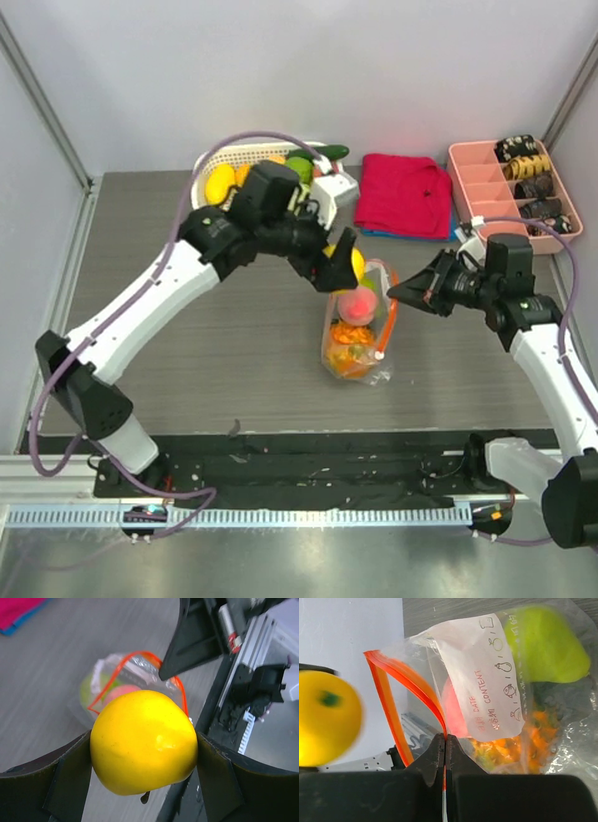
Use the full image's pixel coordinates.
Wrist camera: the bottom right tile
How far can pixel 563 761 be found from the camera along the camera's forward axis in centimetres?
28.8

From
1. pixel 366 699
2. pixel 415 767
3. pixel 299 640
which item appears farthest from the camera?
pixel 366 699

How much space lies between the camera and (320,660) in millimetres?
728

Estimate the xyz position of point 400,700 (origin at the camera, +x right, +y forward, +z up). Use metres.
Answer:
(-0.199, 0.908, 0.039)

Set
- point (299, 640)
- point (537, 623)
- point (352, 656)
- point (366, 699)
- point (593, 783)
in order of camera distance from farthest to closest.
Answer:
point (366, 699) → point (352, 656) → point (299, 640) → point (537, 623) → point (593, 783)

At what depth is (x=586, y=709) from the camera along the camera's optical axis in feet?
0.863

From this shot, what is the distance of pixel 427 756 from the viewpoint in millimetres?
99

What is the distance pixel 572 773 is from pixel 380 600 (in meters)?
0.782

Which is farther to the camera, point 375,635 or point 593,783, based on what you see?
point 375,635

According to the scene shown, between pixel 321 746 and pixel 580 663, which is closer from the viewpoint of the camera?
pixel 321 746

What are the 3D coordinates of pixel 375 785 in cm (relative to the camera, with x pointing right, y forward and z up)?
(-1.2, 3.5, -1.2)

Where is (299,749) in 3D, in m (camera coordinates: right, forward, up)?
(-0.103, 0.151, -0.027)

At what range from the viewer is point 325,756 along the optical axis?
160 millimetres

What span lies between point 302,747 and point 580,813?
0.169 m

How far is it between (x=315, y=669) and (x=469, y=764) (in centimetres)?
18.7

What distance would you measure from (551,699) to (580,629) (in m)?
0.088

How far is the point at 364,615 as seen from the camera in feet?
2.476

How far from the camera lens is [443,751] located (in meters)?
0.113

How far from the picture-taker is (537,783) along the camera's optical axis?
0.034 metres

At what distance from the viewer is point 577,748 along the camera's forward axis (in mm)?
275

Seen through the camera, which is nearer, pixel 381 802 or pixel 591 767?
pixel 381 802

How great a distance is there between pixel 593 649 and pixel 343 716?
270 millimetres

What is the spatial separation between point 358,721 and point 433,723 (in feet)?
1.649
